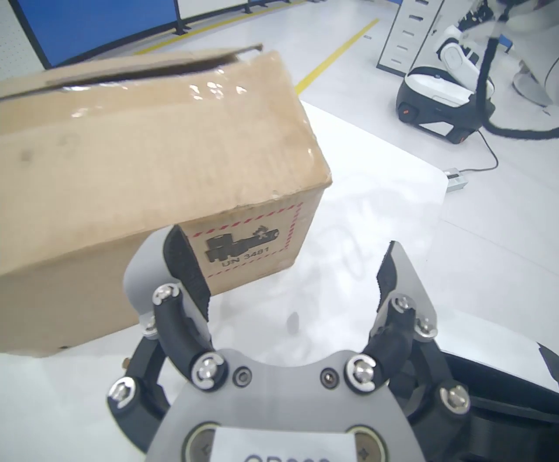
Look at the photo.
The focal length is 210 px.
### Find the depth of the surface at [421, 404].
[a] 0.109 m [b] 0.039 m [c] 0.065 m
c

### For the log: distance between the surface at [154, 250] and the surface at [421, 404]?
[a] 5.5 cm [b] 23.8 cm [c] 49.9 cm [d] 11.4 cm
d

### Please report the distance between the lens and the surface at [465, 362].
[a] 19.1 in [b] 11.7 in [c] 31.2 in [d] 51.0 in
a

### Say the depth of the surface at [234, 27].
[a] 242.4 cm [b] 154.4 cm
a

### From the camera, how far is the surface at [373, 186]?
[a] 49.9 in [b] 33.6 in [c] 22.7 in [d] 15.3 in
d

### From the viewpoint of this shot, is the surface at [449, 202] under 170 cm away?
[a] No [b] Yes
b

